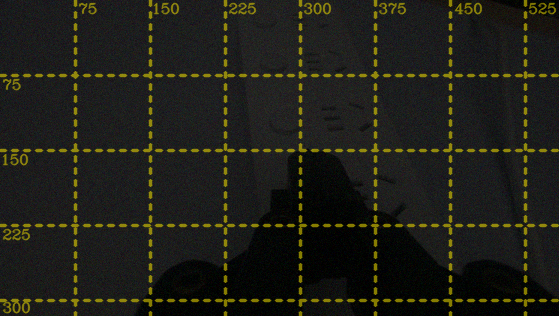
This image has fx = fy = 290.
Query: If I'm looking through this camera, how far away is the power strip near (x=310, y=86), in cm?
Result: Close to 14.8cm.
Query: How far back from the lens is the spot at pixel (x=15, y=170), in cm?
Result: 14.2cm, roughly.
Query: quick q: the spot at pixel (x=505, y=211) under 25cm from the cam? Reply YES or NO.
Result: YES
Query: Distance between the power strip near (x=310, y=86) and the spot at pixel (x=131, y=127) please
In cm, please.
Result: approx 10.4cm
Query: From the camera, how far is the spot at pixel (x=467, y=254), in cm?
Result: Its depth is about 13.4cm.
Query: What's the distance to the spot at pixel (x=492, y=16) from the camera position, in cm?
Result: I'd estimate 29.6cm.
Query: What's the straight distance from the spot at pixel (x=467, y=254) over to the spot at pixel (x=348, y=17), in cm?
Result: Somewhere around 20.9cm.
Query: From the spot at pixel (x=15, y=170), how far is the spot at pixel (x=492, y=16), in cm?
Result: I'd say 41.5cm.
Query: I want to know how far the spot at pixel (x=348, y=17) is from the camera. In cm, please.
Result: 25.3cm or so.
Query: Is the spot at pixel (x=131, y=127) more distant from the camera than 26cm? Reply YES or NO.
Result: NO
